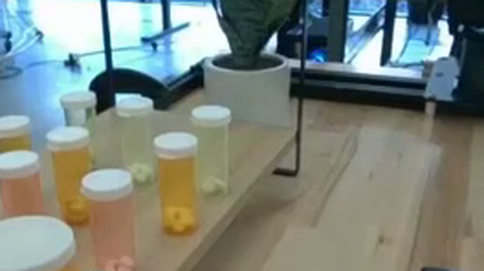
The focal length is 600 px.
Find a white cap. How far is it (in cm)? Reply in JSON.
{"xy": [17, 251], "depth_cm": 24.8}
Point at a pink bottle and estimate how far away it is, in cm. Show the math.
Position in the image: (107, 187)
Edges: (91, 229), (135, 223)
Size in pixels = sqrt((135 - 91)**2 + (229 - 223)**2) = 44 px
Physical size ~ 2.3 cm
Distance = focal length * physical size / size in pixels = 600 * 2.3 / 44 = 31.4 cm
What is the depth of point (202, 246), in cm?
37.9
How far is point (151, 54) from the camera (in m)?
3.320
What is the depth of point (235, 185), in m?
0.450
